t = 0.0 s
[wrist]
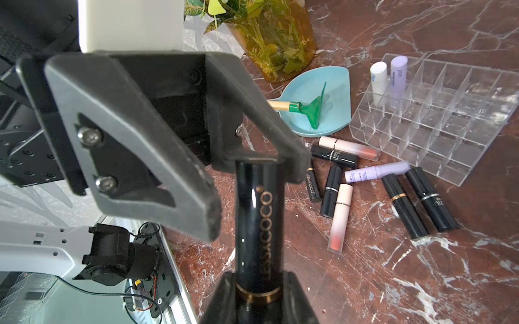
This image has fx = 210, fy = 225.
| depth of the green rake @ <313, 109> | 397 mm. |
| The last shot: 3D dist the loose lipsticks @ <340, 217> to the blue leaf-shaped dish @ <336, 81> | 252 mm. |
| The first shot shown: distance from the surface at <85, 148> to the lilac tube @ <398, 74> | 312 mm. |
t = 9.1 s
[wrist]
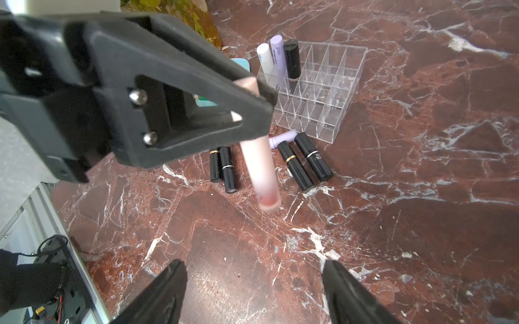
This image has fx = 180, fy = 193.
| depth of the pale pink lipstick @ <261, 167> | 121 mm. |
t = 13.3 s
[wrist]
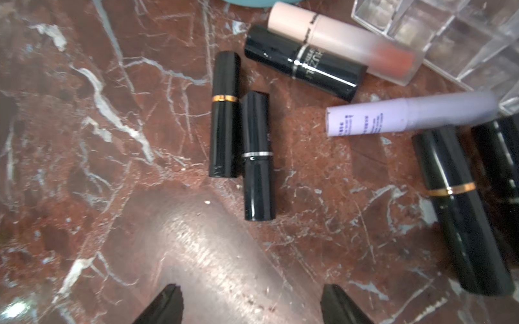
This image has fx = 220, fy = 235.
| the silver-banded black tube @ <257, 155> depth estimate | 132 mm. |
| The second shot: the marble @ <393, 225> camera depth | 216 mm. |
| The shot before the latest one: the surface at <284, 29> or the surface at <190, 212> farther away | The surface at <284, 29>. |
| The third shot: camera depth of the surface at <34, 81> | 205 mm. |
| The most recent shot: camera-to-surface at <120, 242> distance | 168 mm. |
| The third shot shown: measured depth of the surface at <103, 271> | 169 mm. |
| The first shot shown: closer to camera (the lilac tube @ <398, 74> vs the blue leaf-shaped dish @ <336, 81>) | The lilac tube. |
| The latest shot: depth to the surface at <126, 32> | 187 mm. |
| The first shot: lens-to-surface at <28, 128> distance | 156 mm. |
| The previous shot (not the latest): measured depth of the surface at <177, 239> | 306 mm. |
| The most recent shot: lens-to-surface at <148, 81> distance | 178 mm. |
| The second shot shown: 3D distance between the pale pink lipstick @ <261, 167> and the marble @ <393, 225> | 198 mm. |
